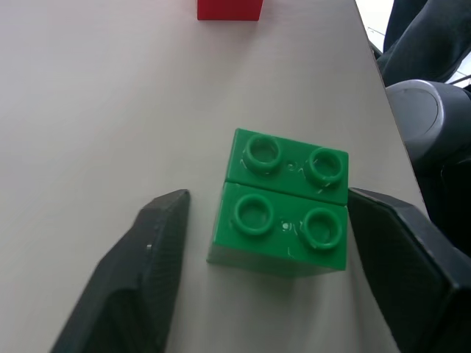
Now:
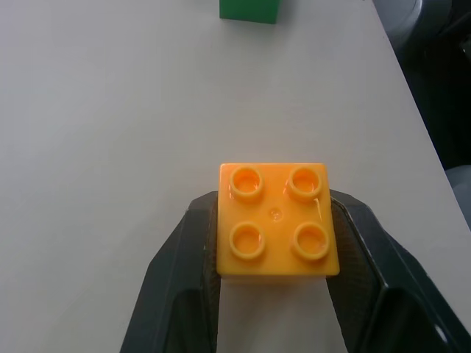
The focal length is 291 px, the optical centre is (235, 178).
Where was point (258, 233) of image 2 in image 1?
moved
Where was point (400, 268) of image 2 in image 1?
on the gripper
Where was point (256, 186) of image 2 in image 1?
moved
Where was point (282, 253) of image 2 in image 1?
moved
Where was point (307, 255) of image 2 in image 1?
moved
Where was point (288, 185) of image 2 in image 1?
moved
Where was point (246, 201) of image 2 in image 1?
moved
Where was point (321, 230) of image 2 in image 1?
moved
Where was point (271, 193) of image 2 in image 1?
moved
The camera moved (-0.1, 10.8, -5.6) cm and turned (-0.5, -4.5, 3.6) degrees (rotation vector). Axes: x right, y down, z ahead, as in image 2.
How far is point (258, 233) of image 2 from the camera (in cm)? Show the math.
Same point in image 1: it moved, so can't triangulate
Estimated depth: about 7.9 cm
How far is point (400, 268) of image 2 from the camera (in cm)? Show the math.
Same point in image 1: it moves with the camera, so can't triangulate
Estimated depth: about 6.2 cm
